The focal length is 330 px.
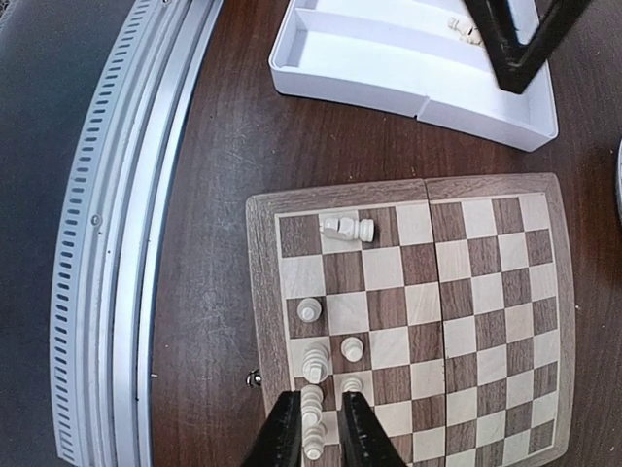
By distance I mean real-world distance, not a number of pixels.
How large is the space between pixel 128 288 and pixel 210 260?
0.086 meters

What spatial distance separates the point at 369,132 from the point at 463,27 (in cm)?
17.6

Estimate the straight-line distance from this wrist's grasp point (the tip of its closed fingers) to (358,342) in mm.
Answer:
139

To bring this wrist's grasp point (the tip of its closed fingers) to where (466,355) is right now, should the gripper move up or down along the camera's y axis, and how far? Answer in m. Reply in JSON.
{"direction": "down", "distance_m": 0.045}

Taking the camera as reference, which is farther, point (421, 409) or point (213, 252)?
point (213, 252)

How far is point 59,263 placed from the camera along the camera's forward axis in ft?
0.872

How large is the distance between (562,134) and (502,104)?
8.4 centimetres

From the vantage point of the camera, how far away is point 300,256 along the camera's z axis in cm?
24.5

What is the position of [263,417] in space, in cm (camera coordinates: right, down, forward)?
(-4.5, 15.9, 25.0)

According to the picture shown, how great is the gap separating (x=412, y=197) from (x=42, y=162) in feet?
1.282

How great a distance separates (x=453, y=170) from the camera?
0.279 metres

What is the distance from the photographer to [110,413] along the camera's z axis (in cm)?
24.7

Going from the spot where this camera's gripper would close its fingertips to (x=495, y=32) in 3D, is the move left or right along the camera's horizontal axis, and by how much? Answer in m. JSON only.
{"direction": "right", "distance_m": 0.081}

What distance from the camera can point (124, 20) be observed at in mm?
306

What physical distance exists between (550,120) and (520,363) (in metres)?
0.223

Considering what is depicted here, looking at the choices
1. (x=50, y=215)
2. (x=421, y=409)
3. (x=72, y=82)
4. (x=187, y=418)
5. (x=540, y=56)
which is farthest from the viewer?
(x=72, y=82)

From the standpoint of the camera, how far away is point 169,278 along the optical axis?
0.875 feet

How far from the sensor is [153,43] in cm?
29.9

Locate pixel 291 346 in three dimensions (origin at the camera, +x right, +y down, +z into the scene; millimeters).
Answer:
(-19, 86, 236)

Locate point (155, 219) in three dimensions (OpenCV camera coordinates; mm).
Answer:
(-145, -10, 274)

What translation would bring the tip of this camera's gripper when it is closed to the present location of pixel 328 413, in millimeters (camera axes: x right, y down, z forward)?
(8, 85, 136)

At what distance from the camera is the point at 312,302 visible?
0.774 feet

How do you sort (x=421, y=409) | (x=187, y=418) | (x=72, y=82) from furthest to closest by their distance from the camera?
(x=72, y=82), (x=187, y=418), (x=421, y=409)

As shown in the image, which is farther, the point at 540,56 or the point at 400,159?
the point at 400,159

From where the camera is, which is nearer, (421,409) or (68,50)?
(421,409)

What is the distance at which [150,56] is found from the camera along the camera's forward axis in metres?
0.297

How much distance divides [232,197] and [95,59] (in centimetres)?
26.3
